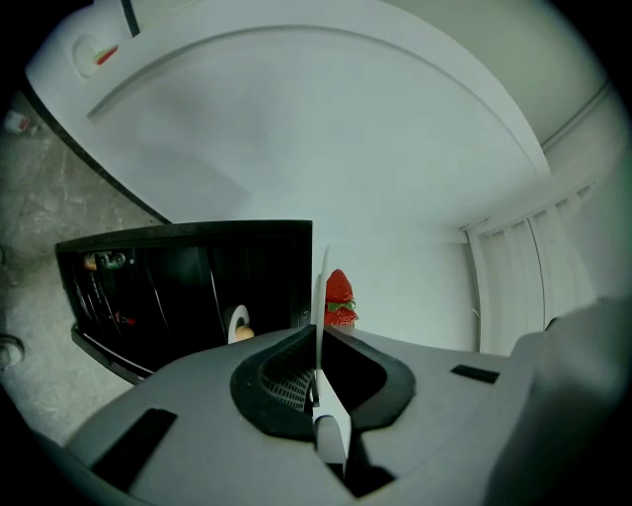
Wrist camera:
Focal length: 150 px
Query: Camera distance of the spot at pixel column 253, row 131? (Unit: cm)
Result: About 38.8 cm.
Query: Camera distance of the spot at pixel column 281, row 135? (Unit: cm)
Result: About 41.8 cm.
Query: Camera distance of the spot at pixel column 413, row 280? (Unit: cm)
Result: About 101.4 cm.
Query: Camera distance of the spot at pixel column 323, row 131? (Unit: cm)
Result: About 41.1 cm.
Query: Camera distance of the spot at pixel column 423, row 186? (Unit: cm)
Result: About 62.8 cm.
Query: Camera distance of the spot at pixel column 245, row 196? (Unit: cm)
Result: About 71.1 cm.
